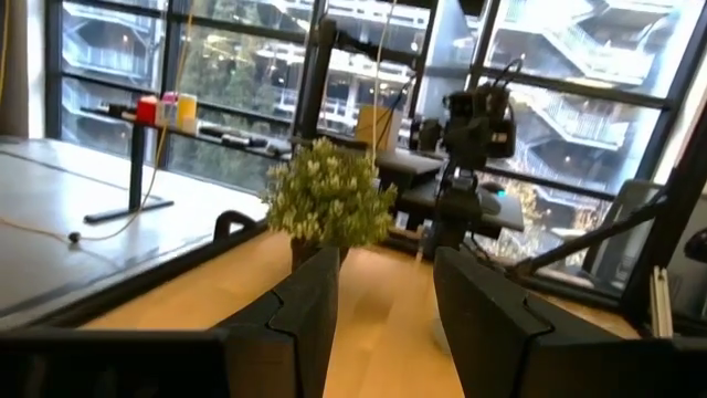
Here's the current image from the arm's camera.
* **camera-to-spot at pixel (x=168, y=108) distance:** 228.5 cm
* **which farther the spot at pixel (x=297, y=315) vs the spot at pixel (x=146, y=315):** the spot at pixel (x=146, y=315)
* **farther from lens, the spot at pixel (x=641, y=270) or the spot at pixel (x=103, y=92):** the spot at pixel (x=103, y=92)
* **the spot at pixel (x=103, y=92) distance from the spot at pixel (x=168, y=108):** 247.2 cm
* **the spot at pixel (x=45, y=243) depth estimate:** 214.1 cm
* **the spot at pixel (x=561, y=252) z-depth:** 69.6 cm
* **measured distance the spot at pixel (x=641, y=270) to the spot at pixel (x=146, y=315):** 81.2 cm
